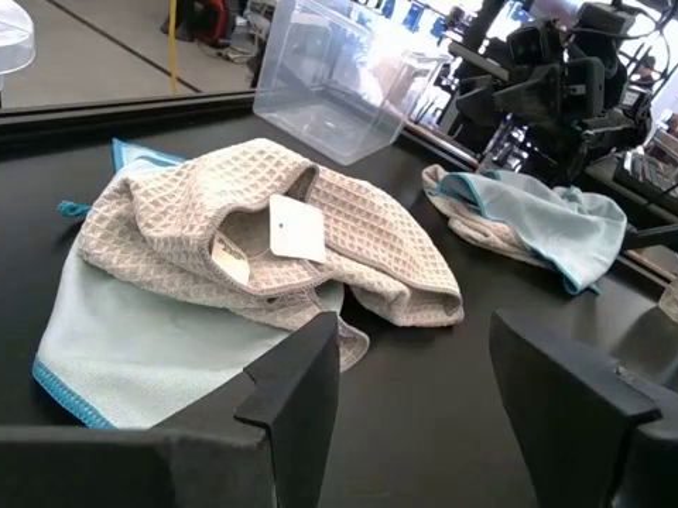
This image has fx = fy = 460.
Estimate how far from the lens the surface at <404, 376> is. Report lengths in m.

0.295 metres from the camera.

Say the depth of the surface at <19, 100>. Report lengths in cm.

The camera is 199.5 centimetres from the surface at <19, 100>.

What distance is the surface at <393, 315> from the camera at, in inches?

It's 12.8 inches away.

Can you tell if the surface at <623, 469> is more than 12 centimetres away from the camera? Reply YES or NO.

NO

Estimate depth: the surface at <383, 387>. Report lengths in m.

That's 0.280 metres.

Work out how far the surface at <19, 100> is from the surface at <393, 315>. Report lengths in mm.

2266 millimetres

